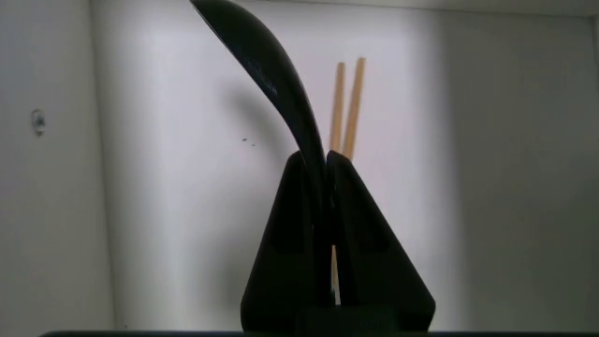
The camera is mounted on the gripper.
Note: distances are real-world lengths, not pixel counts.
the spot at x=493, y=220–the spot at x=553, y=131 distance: 0.095 meters
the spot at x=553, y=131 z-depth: 0.250 meters
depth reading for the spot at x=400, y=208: 0.220 meters
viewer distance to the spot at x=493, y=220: 0.236 meters
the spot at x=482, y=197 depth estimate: 0.235 meters
